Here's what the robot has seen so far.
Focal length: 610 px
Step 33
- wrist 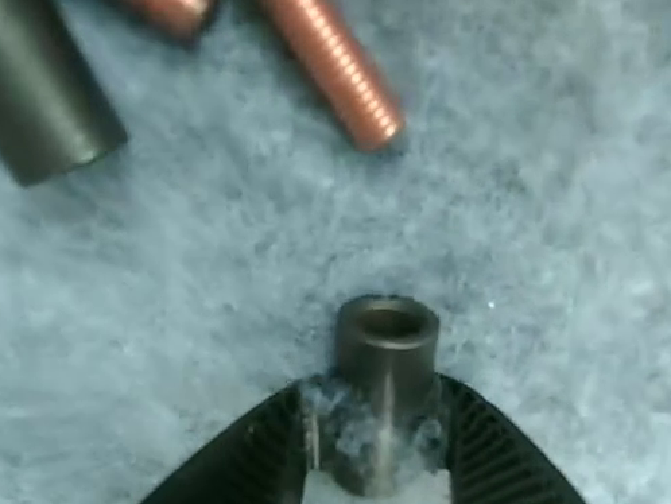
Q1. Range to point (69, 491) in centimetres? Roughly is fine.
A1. around 14 centimeters

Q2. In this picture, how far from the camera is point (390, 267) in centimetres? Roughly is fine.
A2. around 11 centimeters

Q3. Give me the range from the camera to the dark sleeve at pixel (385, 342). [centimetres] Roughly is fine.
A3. around 10 centimeters

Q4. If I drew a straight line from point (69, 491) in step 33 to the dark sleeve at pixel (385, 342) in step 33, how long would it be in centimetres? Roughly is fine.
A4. around 9 centimeters

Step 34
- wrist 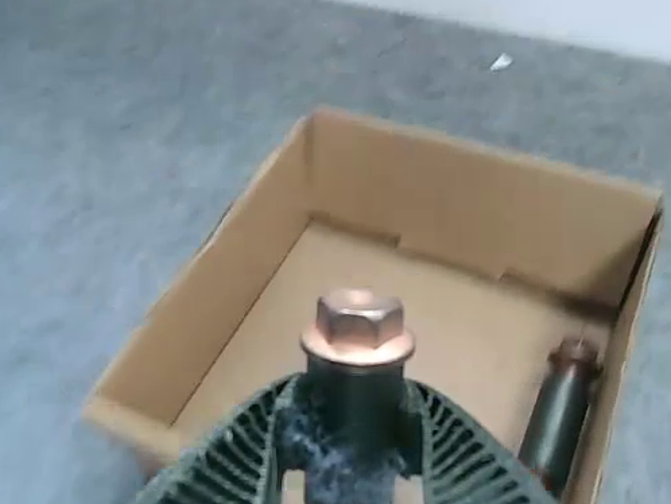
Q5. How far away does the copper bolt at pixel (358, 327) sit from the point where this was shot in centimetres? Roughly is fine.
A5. around 10 centimeters

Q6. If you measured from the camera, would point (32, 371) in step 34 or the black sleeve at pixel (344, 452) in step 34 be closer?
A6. the black sleeve at pixel (344, 452) in step 34

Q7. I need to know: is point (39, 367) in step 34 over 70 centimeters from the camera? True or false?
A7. false

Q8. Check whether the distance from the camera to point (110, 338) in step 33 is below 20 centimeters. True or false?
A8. true

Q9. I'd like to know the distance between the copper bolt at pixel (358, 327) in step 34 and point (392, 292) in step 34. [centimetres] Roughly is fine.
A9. around 17 centimeters

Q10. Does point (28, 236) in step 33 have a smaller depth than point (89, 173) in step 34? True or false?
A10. true

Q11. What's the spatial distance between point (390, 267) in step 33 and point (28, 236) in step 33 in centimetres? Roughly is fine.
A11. around 6 centimeters

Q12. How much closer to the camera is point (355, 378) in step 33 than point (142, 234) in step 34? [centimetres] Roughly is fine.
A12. 21 centimeters

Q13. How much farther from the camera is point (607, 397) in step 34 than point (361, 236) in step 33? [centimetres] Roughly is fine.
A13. 8 centimeters

